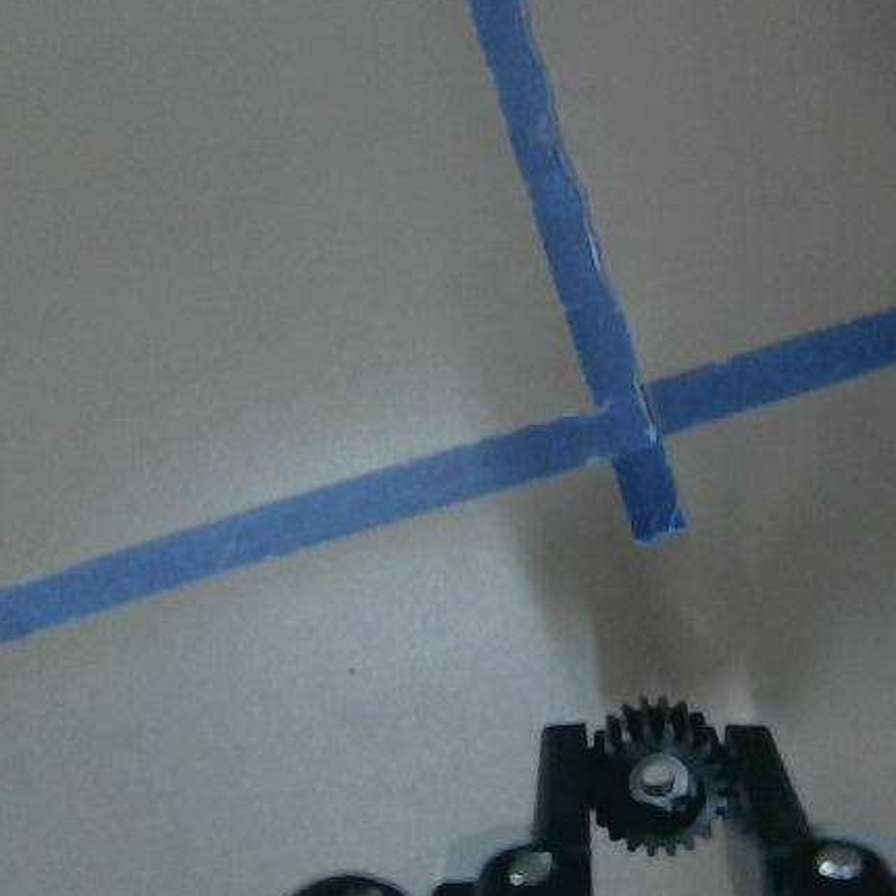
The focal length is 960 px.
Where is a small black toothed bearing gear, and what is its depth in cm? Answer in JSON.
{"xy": [659, 761], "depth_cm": 15.1}
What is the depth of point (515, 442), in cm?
17.3
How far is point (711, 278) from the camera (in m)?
0.167
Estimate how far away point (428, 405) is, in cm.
17.3
